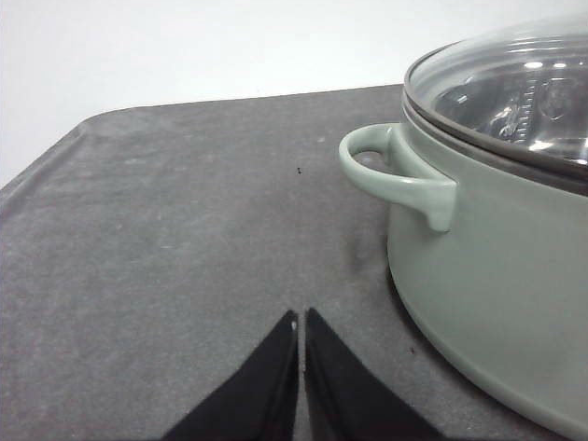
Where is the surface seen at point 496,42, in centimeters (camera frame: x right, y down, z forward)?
(14.0, -12.3, 29.0)

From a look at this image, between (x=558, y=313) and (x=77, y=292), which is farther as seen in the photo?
(x=77, y=292)

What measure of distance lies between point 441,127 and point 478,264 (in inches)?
2.37

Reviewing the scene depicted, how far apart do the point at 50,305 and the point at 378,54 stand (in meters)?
0.588

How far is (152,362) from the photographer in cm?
27.5

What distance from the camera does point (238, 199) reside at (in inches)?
17.39

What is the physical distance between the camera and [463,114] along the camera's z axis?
0.925ft

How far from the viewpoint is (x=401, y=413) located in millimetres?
75

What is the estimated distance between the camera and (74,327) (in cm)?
30.8

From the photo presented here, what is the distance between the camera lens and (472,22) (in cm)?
66.2

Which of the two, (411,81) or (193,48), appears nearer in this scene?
(411,81)

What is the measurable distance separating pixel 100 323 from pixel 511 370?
0.263 m

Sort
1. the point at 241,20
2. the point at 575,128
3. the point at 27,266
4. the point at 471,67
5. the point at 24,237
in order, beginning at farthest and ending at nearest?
1. the point at 241,20
2. the point at 24,237
3. the point at 27,266
4. the point at 575,128
5. the point at 471,67

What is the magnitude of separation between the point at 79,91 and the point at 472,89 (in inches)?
26.20

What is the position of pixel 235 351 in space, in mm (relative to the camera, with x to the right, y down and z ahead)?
(-37, 84, 273)

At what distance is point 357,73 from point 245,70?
7.38 inches

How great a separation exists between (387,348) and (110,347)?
0.182m

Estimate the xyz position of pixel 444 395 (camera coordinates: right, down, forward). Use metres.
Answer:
(0.082, 0.096, 0.231)

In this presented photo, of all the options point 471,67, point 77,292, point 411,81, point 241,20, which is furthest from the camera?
point 241,20

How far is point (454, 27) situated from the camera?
666mm

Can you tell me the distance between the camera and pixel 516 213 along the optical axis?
15.3 cm

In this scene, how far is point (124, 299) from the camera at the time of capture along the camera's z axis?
327mm

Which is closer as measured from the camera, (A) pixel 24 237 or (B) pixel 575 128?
(B) pixel 575 128
